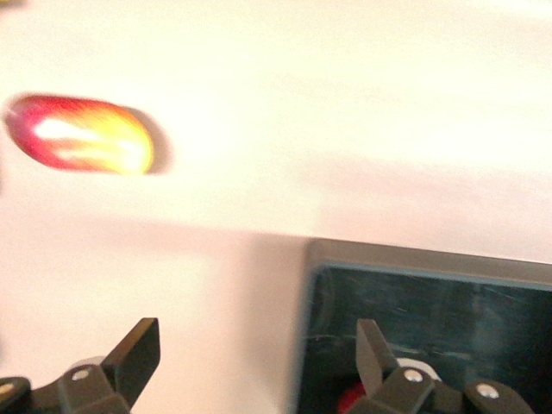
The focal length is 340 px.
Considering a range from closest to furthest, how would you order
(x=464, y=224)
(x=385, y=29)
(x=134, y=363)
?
(x=134, y=363)
(x=385, y=29)
(x=464, y=224)

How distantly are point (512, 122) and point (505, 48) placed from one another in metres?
0.068

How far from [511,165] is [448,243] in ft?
0.319

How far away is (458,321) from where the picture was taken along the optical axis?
13.90 inches

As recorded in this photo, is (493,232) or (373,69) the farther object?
(493,232)

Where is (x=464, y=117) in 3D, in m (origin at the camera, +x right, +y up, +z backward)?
(0.179, 0.090, -0.320)

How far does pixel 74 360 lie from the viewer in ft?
1.198

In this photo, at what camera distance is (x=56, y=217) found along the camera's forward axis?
337 mm

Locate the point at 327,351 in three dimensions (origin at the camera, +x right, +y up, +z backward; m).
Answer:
(0.053, -0.153, -0.362)

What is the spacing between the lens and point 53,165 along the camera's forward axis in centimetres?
28.3

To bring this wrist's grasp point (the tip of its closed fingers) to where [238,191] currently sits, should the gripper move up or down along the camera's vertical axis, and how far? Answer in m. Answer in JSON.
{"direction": "up", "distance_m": 0.081}

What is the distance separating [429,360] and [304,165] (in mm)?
253

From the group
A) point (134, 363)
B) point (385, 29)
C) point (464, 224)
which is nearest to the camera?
point (134, 363)

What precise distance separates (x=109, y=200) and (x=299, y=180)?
7.55 inches

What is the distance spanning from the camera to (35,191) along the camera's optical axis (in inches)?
13.06

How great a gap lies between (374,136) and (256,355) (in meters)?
0.262

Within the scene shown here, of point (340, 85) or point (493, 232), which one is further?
point (493, 232)

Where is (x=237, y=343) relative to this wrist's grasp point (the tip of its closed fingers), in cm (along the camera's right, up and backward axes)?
(-3.4, -8.2, -19.8)

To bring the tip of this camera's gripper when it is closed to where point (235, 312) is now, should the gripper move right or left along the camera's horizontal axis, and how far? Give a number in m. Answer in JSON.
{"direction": "left", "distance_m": 0.035}

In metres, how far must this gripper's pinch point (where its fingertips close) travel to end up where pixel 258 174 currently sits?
0.192

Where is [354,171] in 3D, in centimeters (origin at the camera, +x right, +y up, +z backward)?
(7.4, 3.9, -32.9)

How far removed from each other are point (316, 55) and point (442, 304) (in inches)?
11.12

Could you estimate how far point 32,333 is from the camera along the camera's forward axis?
14.14 inches

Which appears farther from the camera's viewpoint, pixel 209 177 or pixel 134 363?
pixel 209 177

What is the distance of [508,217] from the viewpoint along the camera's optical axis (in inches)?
13.28

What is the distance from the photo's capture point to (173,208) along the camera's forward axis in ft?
1.099

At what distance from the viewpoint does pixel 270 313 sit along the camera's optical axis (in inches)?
14.01
